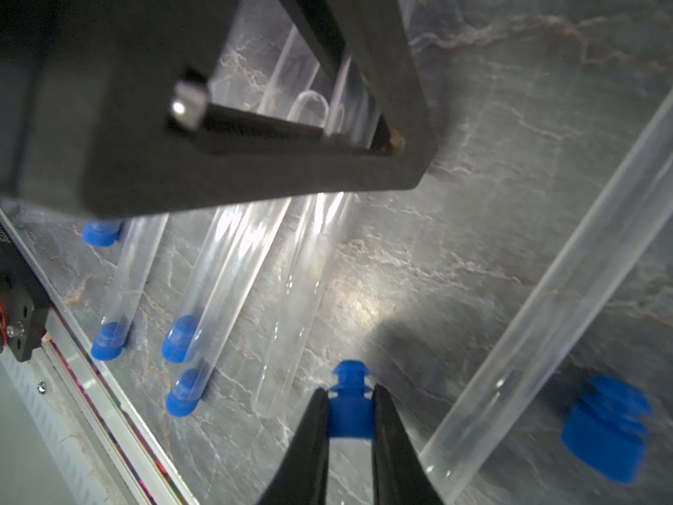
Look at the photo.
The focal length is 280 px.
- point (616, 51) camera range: 70 millimetres
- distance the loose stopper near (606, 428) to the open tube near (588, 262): 40 millimetres
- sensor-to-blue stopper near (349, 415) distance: 84 millimetres
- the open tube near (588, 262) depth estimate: 78 millimetres
